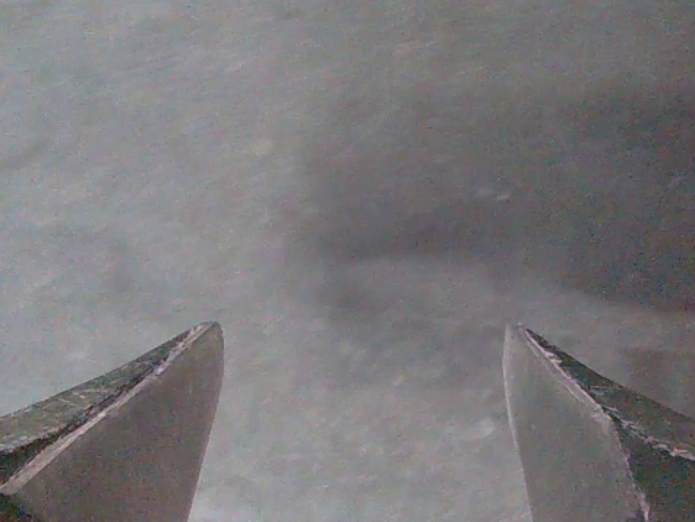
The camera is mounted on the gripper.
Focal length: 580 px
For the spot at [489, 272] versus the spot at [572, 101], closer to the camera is the spot at [572, 101].
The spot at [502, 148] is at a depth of 153 mm.
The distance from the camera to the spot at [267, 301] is 190 mm.
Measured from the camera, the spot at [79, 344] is 216 mm away.
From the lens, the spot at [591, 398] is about 91 mm away.
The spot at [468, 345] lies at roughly 181 mm from the camera.
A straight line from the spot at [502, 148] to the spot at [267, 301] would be 89 mm long.
